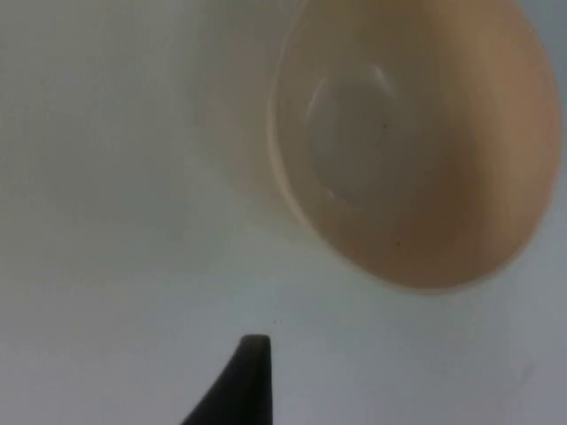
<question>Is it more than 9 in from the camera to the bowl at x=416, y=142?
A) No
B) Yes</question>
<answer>B</answer>
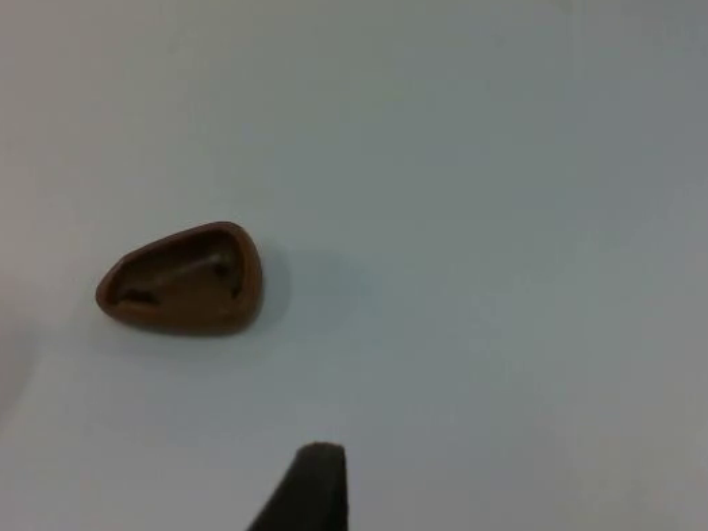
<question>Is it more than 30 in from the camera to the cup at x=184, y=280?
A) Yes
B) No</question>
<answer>B</answer>
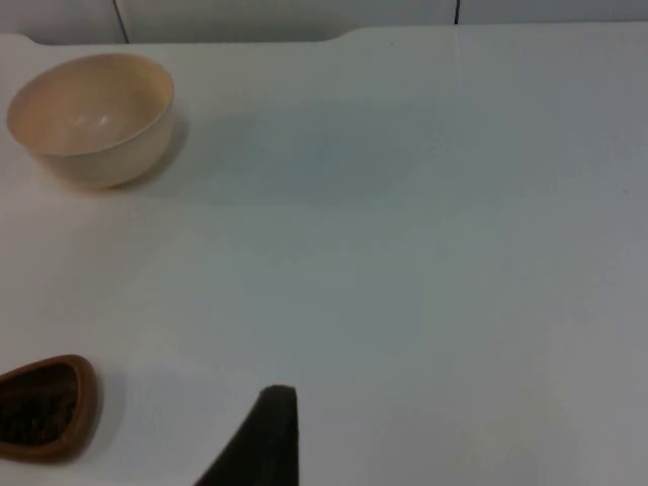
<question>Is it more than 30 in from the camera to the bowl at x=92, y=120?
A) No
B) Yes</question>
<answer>A</answer>
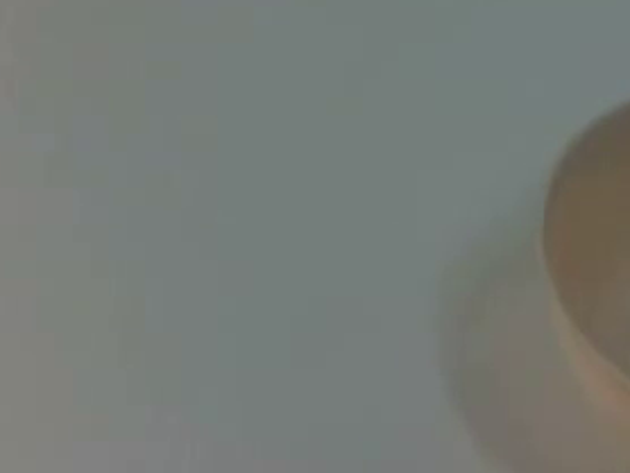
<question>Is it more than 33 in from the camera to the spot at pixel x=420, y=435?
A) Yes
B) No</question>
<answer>B</answer>
